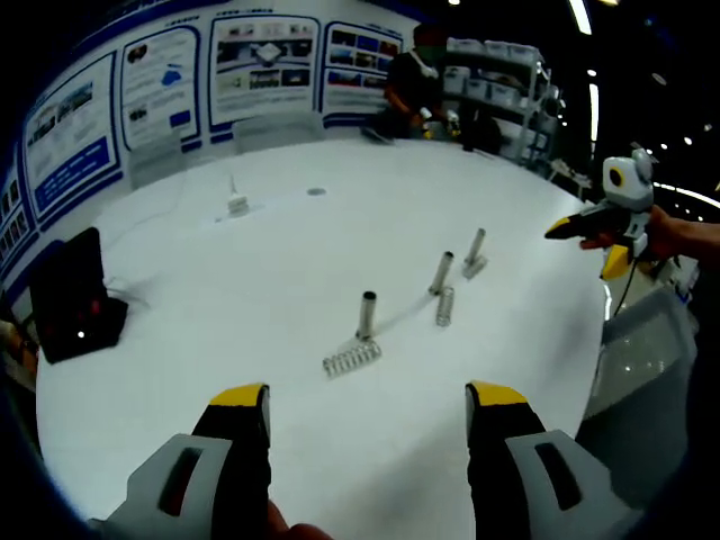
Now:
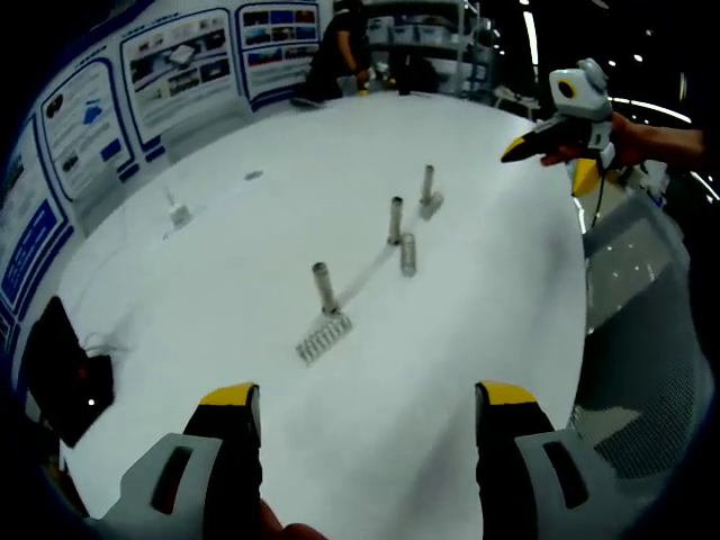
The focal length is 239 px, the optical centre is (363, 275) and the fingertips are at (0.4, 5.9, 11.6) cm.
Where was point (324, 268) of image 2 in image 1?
[374, 298]
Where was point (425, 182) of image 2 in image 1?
[474, 244]
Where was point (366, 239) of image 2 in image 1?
[410, 281]
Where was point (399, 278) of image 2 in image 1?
[433, 325]
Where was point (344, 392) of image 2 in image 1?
[358, 412]
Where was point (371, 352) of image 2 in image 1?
[392, 384]
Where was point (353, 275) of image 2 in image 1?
[393, 311]
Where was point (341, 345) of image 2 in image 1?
[367, 370]
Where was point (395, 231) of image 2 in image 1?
[438, 282]
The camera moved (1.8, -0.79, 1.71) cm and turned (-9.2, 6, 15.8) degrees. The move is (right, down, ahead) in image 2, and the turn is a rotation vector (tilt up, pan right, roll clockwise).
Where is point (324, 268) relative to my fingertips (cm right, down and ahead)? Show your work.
Same point in image 1: (374, 298)
Lens distortion: small
Corrected for the turn = (374, 298) rotated by (9.2, -6, -15.8) degrees = (350, 260)
Parallax in x = 350 - 324 = 26 px
Pixels from centre = 350 - 363 = -13 px
Depth = (focal length * move right - pixels from centre * move ahead) / parallax = (239 * 1.8 - (-13) * 1.71) / 26 = (430.2 - (-22.23)) / 26 = 452.43 / 26 = 17.4 cm
Right of the camera = (x - centre x) * depth / focal length = (324 - 363) * 17.4 / 239 = -2.8 cm
Down from the camera = (y - centre y) * depth / focal length = (268 - 275) * 17.4 / 239 = -0.5 cm
From the fingertips = (right, down, depth) - fingertips = (-2.8, -0.5, 17.4) - (0.4, 5.9, 11.6) = (-3.2, -6.4, 5.8) cm
Would the fingertips close on that exact spot? no
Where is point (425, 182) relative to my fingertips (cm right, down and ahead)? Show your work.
Same point in image 1: (474, 244)
Lens distortion: small
Corrected for the turn = (474, 244) rotated by (9.2, -6, -15.8) degrees = (431, 180)
Parallax in x = 431 - 425 = 6 px, too small to triangulate
Depth by eye: about 29.6 cm
Right of the camera: about 8.3 cm
Down from the camera: about -12.5 cm
From the fingertips = (right, down, depth) - fingertips = (8.3, -12.5, 29.6) - (0.4, 5.9, 11.6) = (7.9, -18.4, 18.0) cm
Would the fingertips close on that exact spot? no
